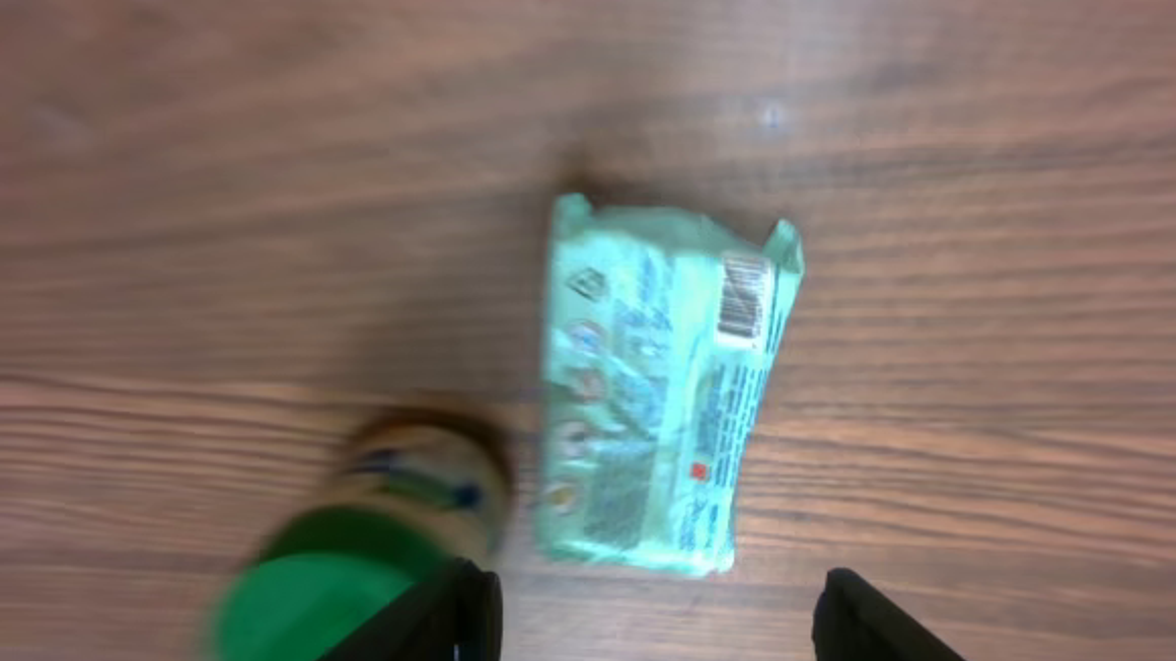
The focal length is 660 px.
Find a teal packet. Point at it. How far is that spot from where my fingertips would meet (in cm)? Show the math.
Where the fingertips would meet: at (644, 597), depth ≈ 9.5 cm
Teal packet: at (670, 309), depth ≈ 20.1 cm
Ahead = object depth − fingertip depth = 20.1 − 9.5 = 10.6 cm
Right of the fingertips ≈ 0.7 cm
Down from the fingertips ≈ -5.1 cm
Straight-line distance = √(ahead² + right² + down²) = √(10.6² + 0.7² + (-5.1)²) = 11.8 cm
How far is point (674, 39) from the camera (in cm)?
19.8
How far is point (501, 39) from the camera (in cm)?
19.8
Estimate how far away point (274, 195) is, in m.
0.212
